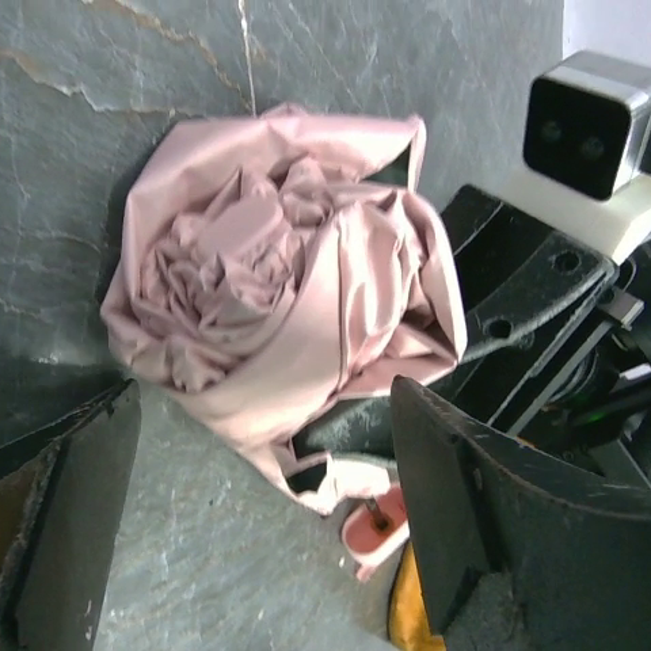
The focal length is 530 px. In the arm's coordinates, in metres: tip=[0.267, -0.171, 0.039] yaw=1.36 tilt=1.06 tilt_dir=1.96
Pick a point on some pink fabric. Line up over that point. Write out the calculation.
Pink fabric: at (281, 284)
Spot straight below the gripper: (262, 397)
Offset right in the image ≈ -0.004 m
Offset up in the image ≈ 0.035 m
Image right, in the arm's axes = (cos(yaw), sin(yaw)) = (cos(1.36), sin(1.36)) = (0.209, 0.978)
Image up, in the arm's axes = (-sin(yaw), cos(yaw)) = (-0.978, 0.209)
Move = offset right · image right + offset up · image up = -0.004 · (0.209, 0.978) + 0.035 · (-0.978, 0.209) = (-0.035, 0.003) m
Goal = tip + move = (0.267, -0.171) + (-0.035, 0.003) = (0.232, -0.168) m
Distance to move = √((-0.035)² + 0.003²) = 0.035 m
Already lined up (within 0.02 m)? 0.035 ≥ 0.02, so no
